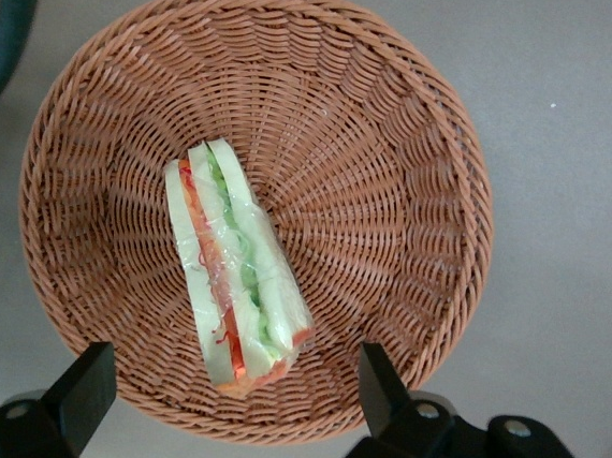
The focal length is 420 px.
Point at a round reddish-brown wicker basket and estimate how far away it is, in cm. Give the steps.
Position in the image: (352, 139)
Endpoints: (84, 46), (428, 375)
Size in the image = sqrt((428 - 84)**2 + (375 - 46)**2) = 476 px
Real size ~ 28.7 cm
Depth = focal length * real size / size in the image = 420 * 28.7 / 476 = 25.3 cm
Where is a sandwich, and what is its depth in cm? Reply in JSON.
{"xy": [252, 318], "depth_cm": 19.8}
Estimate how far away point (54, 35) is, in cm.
29.3
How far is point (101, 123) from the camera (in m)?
0.28
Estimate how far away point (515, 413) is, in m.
0.32
